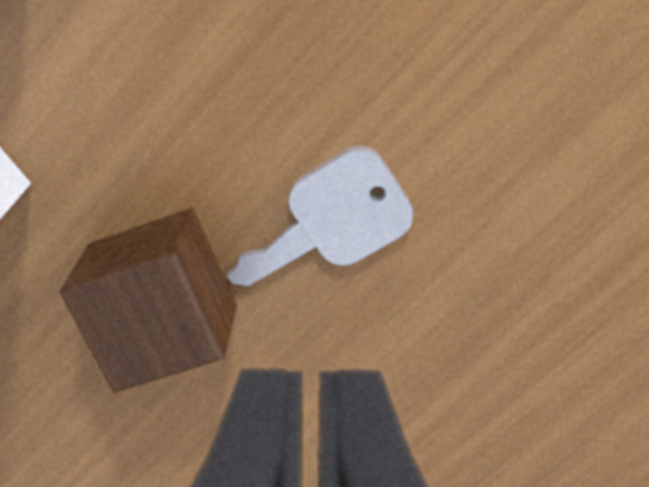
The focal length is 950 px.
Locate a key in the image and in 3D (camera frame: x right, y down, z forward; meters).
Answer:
(336, 216), at (0.003, -0.006, 0.226)

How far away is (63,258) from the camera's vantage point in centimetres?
23.6

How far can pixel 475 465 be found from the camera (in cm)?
25.9

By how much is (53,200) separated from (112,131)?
0.93 inches

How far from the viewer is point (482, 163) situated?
0.223 metres

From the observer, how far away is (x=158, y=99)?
219 millimetres

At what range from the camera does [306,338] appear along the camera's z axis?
24.4 centimetres

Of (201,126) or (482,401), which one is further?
(482,401)

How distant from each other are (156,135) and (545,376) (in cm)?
11.6

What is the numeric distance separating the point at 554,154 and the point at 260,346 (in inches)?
3.45

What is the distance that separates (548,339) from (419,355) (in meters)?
0.033

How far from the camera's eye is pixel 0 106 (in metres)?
0.220

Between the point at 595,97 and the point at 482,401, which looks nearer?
the point at 595,97

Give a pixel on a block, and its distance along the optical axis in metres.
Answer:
(151,301), 0.208 metres

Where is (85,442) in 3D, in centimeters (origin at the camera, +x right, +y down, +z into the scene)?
(-6.5, 5.4, 25.9)

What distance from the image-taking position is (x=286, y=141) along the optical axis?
0.729 feet

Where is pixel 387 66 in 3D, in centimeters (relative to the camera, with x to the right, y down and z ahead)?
(1.4, -4.0, 21.4)

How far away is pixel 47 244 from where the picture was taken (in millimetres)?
235
